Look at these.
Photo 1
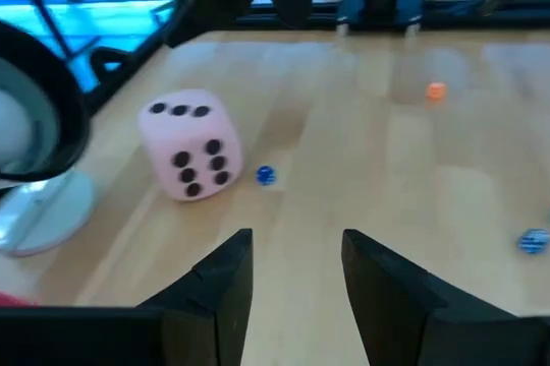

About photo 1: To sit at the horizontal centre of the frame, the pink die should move right.
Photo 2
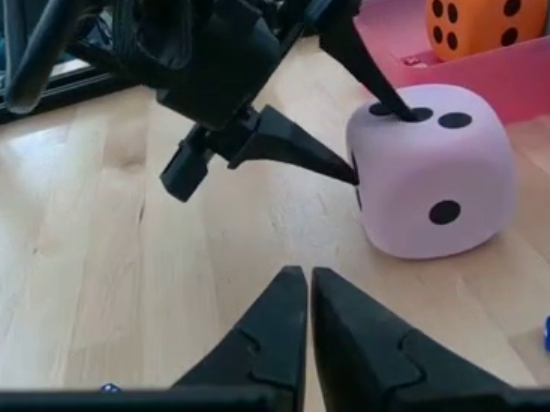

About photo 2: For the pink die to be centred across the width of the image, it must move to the left.
